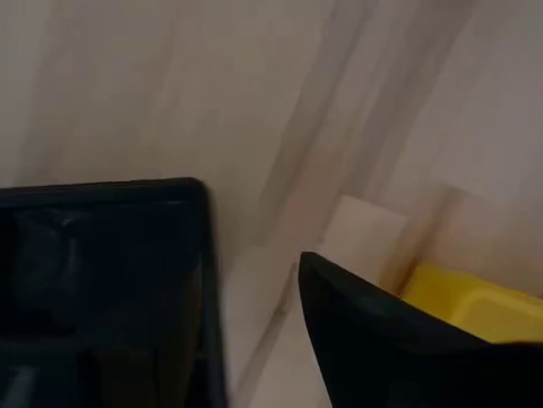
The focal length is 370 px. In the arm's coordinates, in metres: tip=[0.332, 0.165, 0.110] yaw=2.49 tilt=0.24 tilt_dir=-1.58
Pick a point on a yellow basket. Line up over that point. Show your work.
Yellow basket: pixel (438, 283)
Going straight down, the gripper lands at: (269, 207)
Gap right in the image ~ 0.087 m
Gap up in the image ~ -0.032 m
Image right, in the arm's axes = (cos(yaw), sin(yaw)) = (cos(2.49), sin(2.49)) = (-0.795, 0.606)
Image up, in the arm's axes = (-sin(yaw), cos(yaw)) = (-0.606, -0.795)
Move = gap right * image right + gap up * image up = 0.087 * (-0.795, 0.606) + (-0.032) * (-0.606, -0.795) = (-0.050, 0.078) m
New position = tip + move = (0.332, 0.165) + (-0.050, 0.078) = (0.282, 0.243) m
Distance to move = sqrt((-0.050)**2 + 0.078**2) = 0.093 m
Lined up before the move (within 0.02 m)? 0.093 >= 0.02, so no
